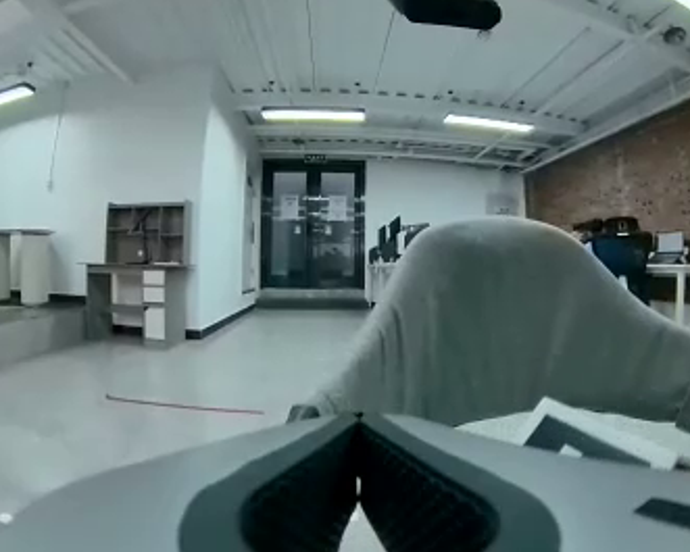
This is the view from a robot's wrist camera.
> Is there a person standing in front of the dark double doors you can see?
No
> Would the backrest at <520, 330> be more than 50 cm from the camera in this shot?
No.
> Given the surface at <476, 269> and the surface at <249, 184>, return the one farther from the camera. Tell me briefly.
Farther: the surface at <249, 184>
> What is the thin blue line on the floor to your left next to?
The thin line is red, not blue.
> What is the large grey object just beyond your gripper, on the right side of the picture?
It is an upholstered chair with a rounded back.
